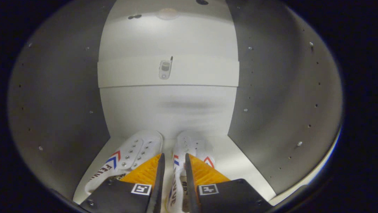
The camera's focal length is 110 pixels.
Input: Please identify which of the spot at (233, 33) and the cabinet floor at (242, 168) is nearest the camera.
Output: the cabinet floor at (242, 168)
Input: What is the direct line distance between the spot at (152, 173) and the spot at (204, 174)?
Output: 4.9 centimeters
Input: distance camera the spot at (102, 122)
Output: 22.4 centimeters
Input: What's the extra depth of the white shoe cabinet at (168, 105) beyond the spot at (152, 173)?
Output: 16.4 centimeters
